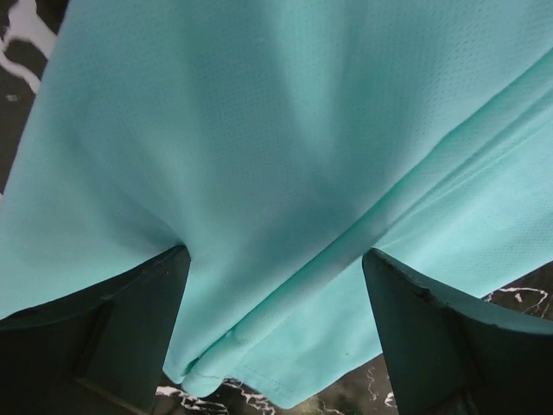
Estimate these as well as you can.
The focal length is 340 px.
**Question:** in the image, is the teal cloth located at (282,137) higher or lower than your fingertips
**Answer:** higher

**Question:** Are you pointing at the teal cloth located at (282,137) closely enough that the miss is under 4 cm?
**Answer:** no

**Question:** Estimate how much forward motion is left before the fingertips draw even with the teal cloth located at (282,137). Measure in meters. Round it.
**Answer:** 0.01

